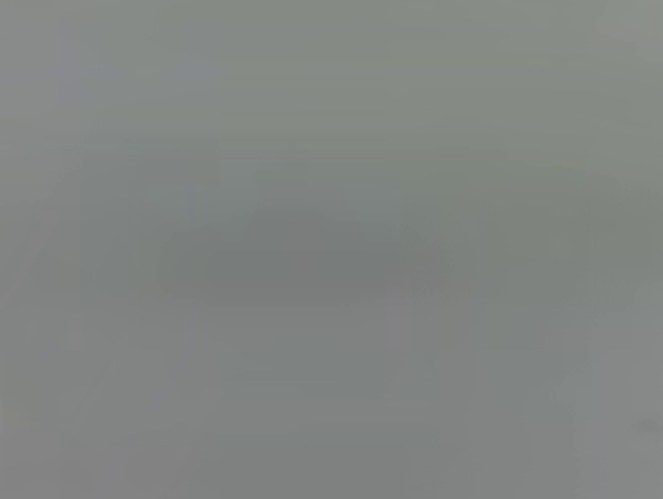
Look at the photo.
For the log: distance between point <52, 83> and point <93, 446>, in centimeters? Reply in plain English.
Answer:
The actual distance between point <52, 83> and point <93, 446> is close to 12.3 centimeters.
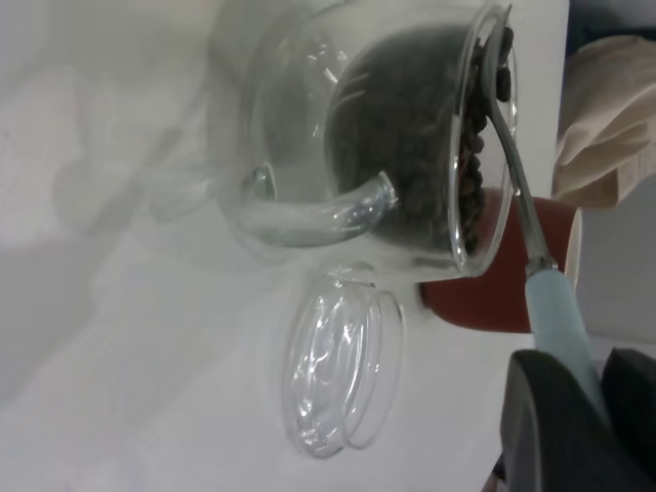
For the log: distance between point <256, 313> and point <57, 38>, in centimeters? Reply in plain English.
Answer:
The actual distance between point <256, 313> and point <57, 38> is close to 12.4 centimeters.
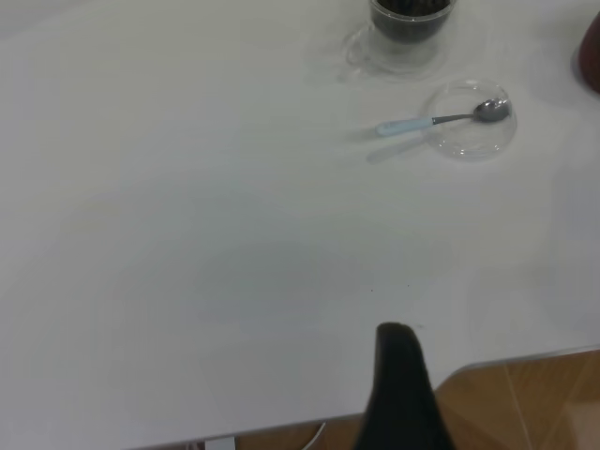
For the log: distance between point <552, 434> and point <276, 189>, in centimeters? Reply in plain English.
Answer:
The actual distance between point <552, 434> and point <276, 189> is close to 95.2 centimeters.
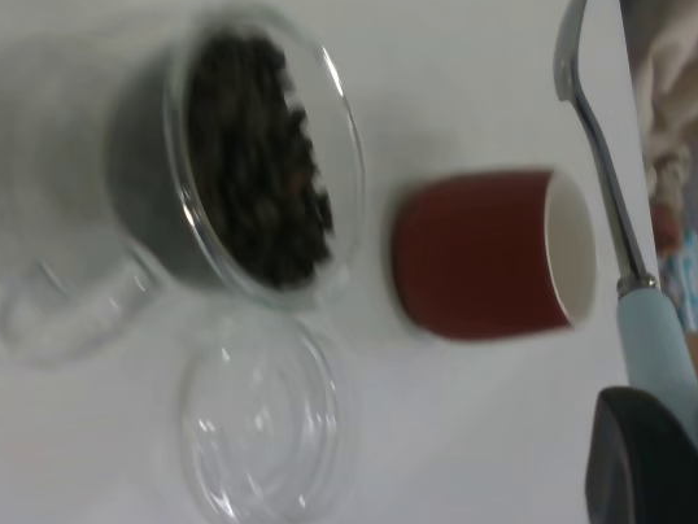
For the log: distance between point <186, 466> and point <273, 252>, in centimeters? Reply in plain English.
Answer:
The actual distance between point <186, 466> and point <273, 252> is close to 11.1 centimeters.
